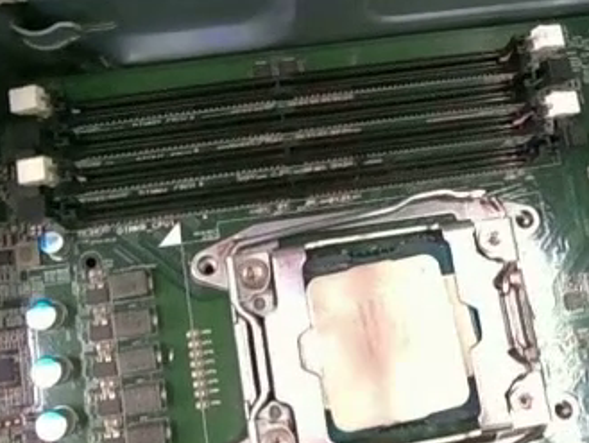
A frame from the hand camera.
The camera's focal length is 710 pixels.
Query: For this image, determine the depth of pixel (x=74, y=316).
A. 52.6 cm
B. 20.0 cm
C. 32.4 cm
D. 85.3 cm
Result: B
Query: I need to know if pixel (x=253, y=368) is closer than 30 cm to the camera.
A. No
B. Yes
Result: B
Query: Say the depth of pixel (x=85, y=330).
A. 19.9 cm
B. 10.4 cm
C. 5.5 cm
D. 38.1 cm
Result: A
Query: For the log: distance between pixel (x=85, y=330) and pixel (x=197, y=427)?
A. 1.2 cm
B. 4.1 cm
C. 2.2 cm
Result: B
